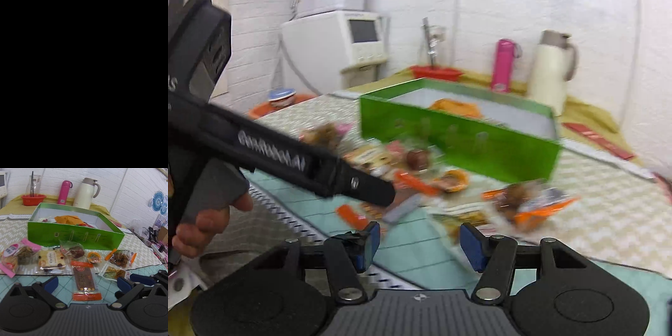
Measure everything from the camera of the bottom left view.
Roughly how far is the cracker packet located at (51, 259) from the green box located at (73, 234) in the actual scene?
Around 84 mm.

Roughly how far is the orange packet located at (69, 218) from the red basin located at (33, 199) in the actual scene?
Around 397 mm.

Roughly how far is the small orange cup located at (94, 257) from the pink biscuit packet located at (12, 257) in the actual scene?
Around 189 mm.

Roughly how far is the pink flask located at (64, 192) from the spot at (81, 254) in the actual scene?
Around 580 mm.

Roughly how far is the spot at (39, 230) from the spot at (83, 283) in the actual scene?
Around 152 mm.

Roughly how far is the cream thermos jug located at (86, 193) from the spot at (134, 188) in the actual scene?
Around 571 mm.

